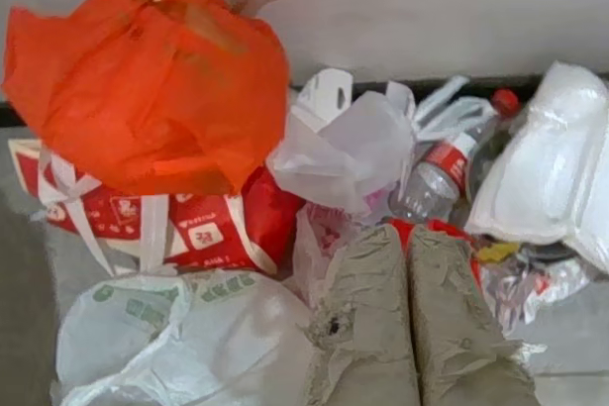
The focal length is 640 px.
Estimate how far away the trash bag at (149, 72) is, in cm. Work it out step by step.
Real span ≈ 23.6 cm
Edge pixels: (4, 72), (288, 72)
Span in pixels = 288 − 4 = 284 px
Depth = focal length × real span ÷ span in pixels = 640 × 23.6 ÷ 284 = 53.2 cm
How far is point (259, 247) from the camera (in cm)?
70.5
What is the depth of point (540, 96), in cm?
69.6
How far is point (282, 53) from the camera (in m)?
0.596
